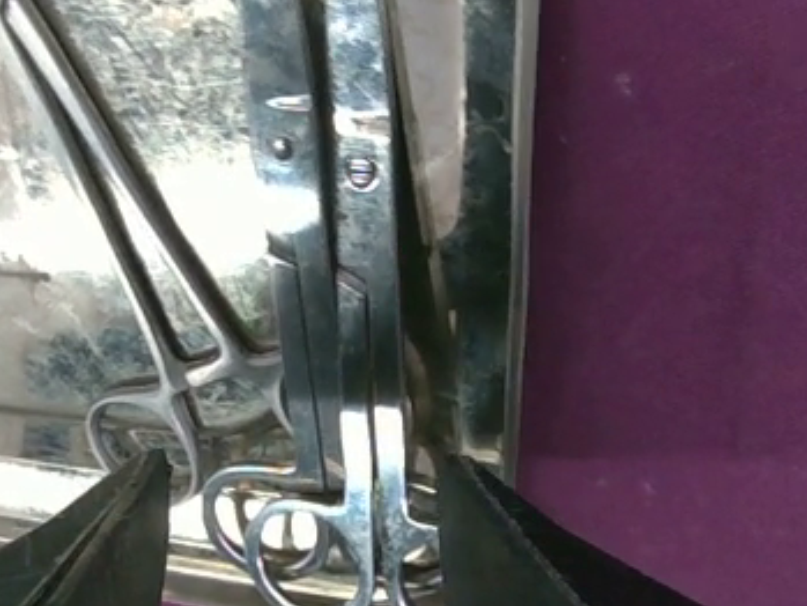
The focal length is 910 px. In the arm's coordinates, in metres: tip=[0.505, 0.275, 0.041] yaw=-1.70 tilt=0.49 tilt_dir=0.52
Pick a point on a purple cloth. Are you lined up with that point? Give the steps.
Purple cloth: pixel (782, 352)
Going straight down, the gripper lands at: (323, 431)
Offset right in the image ≈ 0.069 m
Offset up in the image ≈ 0.024 m
Image right, in the arm's axes = (cos(yaw), sin(yaw)) = (cos(-1.70), sin(-1.70)) = (-0.129, -0.992)
Image up, in the arm's axes = (-sin(yaw), cos(yaw)) = (0.992, -0.129)
Move = offset right * image right + offset up * image up = 0.069 * (-0.129, -0.992) + 0.024 * (0.992, -0.129) = (0.015, -0.072) m
Goal = tip + move = (0.505, 0.275) + (0.015, -0.072) = (0.520, 0.203) m
Length of the move = sqrt(0.015^2 + (-0.072)^2) = 0.074 m
Lined up (within 0.02 m)? 0.074 >= 0.02, so no
